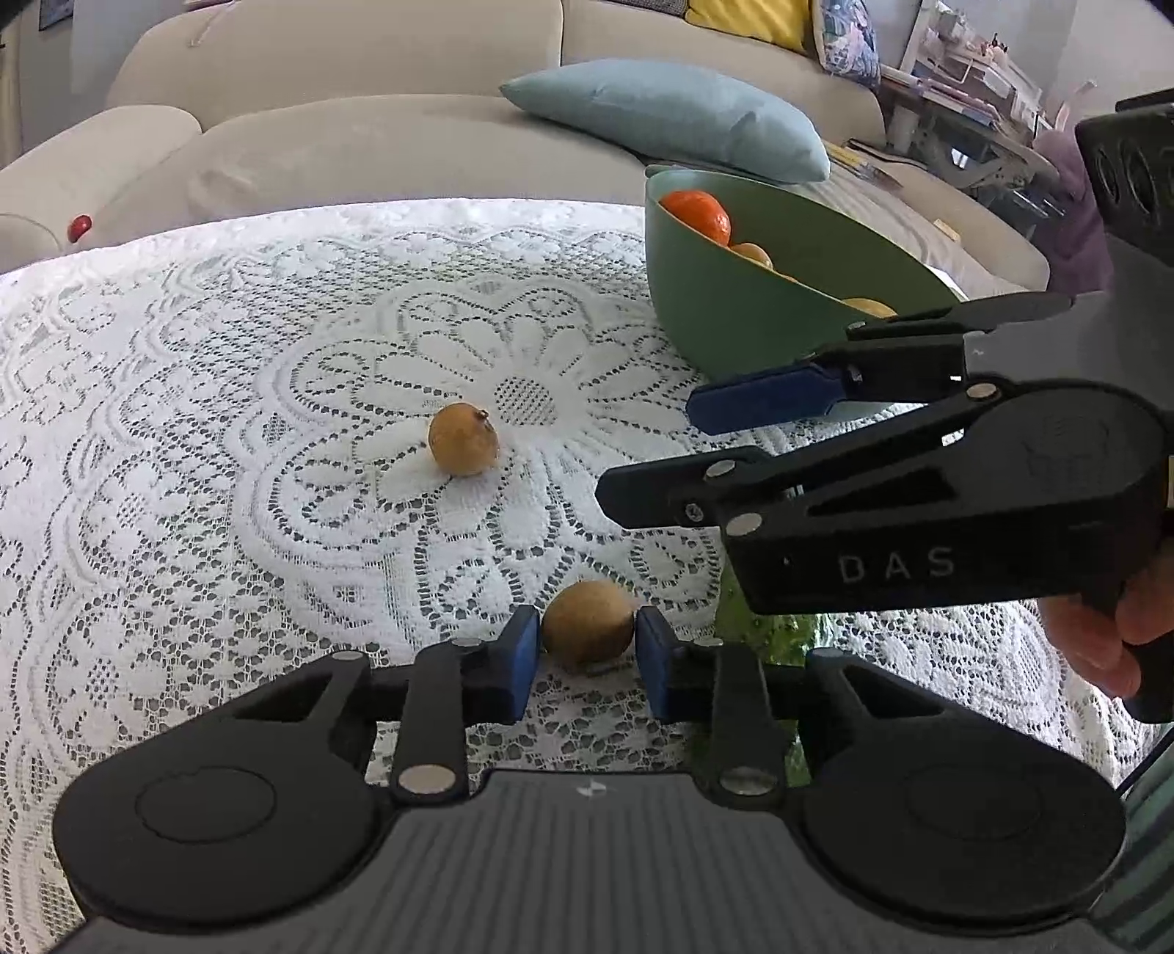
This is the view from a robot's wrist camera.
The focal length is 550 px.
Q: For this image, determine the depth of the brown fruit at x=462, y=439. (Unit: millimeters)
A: Around 194 mm
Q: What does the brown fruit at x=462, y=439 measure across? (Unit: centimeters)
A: Around 2.4 cm
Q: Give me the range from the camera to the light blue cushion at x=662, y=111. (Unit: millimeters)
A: Around 585 mm
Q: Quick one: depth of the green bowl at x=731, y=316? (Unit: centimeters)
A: Around 22.8 cm
